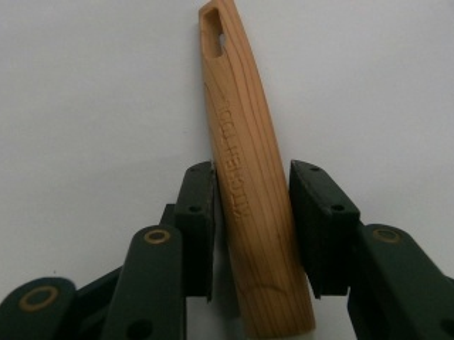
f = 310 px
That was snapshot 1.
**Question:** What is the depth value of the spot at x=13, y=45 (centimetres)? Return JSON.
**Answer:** {"estimate_cm": 12.3}

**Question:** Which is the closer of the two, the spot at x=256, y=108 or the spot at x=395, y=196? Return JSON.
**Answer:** {"estimate": "spot at x=256, y=108"}

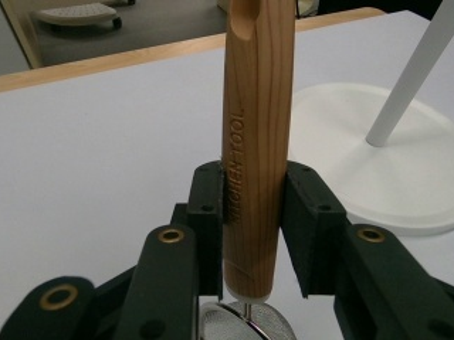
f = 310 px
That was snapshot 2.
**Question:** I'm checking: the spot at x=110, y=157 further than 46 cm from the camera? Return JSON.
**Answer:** {"estimate": false}

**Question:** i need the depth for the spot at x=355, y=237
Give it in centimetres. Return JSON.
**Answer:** {"estimate_cm": 7.1}

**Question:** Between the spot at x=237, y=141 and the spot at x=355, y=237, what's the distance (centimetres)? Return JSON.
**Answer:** {"estimate_cm": 4.0}

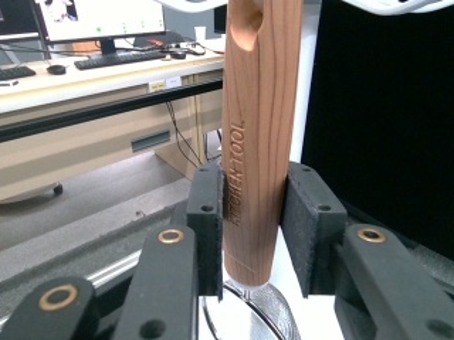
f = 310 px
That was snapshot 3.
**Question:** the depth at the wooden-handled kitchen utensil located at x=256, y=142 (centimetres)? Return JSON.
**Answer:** {"estimate_cm": 8.8}

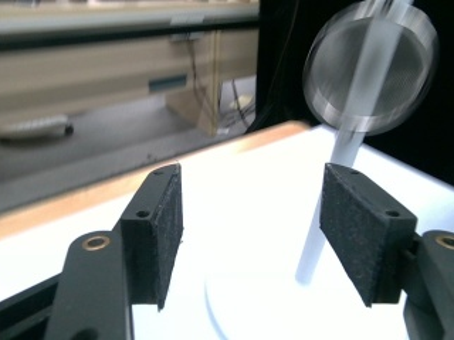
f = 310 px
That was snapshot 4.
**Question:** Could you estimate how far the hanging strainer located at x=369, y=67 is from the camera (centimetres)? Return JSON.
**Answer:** {"estimate_cm": 20.1}

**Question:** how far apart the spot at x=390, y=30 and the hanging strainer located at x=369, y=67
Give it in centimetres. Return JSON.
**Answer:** {"estimate_cm": 2.4}

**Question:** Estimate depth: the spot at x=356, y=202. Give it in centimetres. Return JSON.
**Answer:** {"estimate_cm": 8.4}

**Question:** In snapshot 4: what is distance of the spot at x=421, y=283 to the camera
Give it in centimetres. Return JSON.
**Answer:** {"estimate_cm": 6.7}

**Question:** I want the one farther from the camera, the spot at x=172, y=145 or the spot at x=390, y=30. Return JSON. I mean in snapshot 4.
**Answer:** {"estimate": "spot at x=172, y=145"}

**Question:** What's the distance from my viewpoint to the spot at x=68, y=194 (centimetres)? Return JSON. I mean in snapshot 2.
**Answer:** {"estimate_cm": 26.5}

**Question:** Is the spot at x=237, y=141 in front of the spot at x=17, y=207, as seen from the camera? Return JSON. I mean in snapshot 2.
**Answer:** {"estimate": true}

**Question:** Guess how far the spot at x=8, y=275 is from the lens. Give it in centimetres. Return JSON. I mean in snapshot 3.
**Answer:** {"estimate_cm": 139.5}

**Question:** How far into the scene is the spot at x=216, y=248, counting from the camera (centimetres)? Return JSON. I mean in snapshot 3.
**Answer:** {"estimate_cm": 7.8}

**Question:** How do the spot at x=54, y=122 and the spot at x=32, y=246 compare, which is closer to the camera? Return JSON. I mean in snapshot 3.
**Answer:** {"estimate": "spot at x=54, y=122"}

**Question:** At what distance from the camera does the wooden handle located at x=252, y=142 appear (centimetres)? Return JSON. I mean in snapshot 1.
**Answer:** {"estimate_cm": 8.9}

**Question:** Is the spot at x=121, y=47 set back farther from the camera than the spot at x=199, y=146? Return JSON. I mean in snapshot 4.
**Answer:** {"estimate": false}

